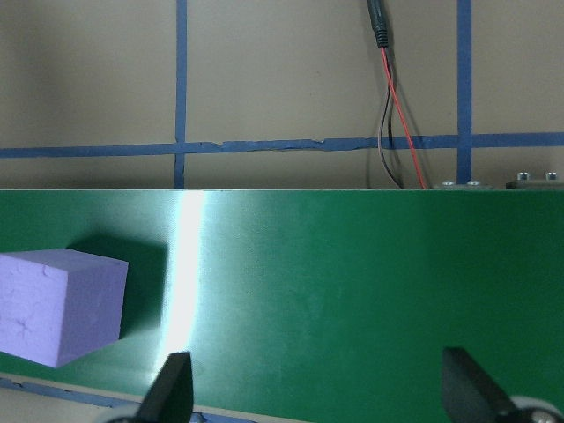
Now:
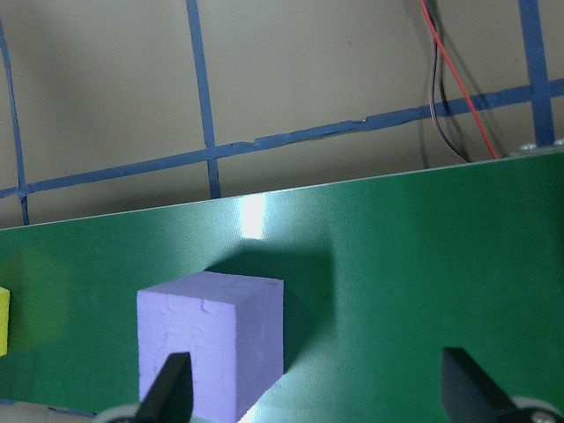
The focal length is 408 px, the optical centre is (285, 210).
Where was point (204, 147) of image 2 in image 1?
[173, 141]
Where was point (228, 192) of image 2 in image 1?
[191, 186]
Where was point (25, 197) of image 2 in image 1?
out of view
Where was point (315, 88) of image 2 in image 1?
[284, 106]
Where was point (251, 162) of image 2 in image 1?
[216, 162]
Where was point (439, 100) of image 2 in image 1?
[386, 135]
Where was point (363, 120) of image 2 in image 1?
[321, 141]
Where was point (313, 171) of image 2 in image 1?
[272, 178]
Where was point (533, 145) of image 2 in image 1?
[452, 183]
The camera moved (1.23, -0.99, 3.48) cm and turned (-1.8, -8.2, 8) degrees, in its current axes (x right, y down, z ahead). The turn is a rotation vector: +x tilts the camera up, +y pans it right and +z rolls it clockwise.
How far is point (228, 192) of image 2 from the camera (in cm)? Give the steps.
Match in image 1: (191, 186)
Lens distortion: small
Corrected for the turn = (191, 186) rotated by (1.8, 8.2, -8) degrees = (247, 183)
Shift in x = 247 - 228 = 19 px
Pixels from centre = 247 - 285 = -38 px
Depth = (focal length * move right - pixels from centre * move ahead) / shift = (408 * 1.23 - (-38) * 3.48) / 19 = (501.84 - (-132.24)) / 19 = 634.08 / 19 = 33.4 cm
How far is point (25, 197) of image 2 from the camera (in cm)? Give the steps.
Match in image 1: out of view, so can't triangulate
Depth by eye ≈ 43.9 cm
